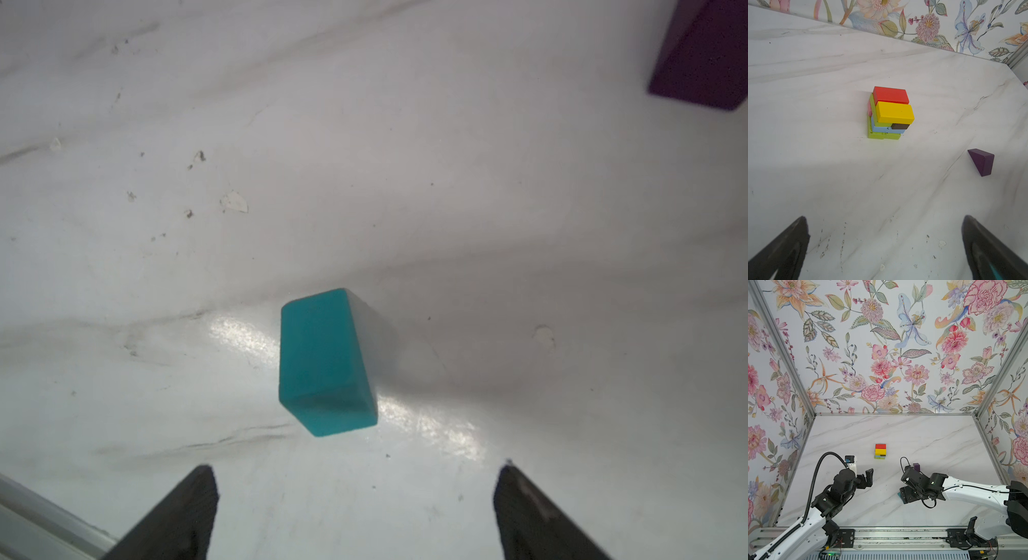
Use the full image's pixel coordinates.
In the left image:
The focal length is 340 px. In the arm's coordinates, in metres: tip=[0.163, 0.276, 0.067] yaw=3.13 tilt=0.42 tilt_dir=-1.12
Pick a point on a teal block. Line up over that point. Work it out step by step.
Teal block: at (327, 361)
Where the gripper would land: (372, 410)
Error right in the picture ≈ -0.014 m
Error up in the picture ≈ 0.022 m
Picture right, in the arm's axes = (cos(yaw), sin(yaw)) = (cos(3.13), sin(3.13)) = (-1.000, 0.012)
Picture up, in the arm's axes = (-sin(yaw), cos(yaw)) = (-0.012, -1.000)
Move = error right × picture right + error up × picture up = -0.014 × (-1.000, 0.012) + 0.022 × (-0.012, -1.000) = (0.014, -0.022) m
Target = tip + move = (0.163, 0.276) + (0.014, -0.022) = (0.177, 0.254) m
Distance to move = √(0.014² + (-0.022)²) = 0.026 m
Lined up already (within 0.02 m)? 0.026 ≥ 0.02, so no
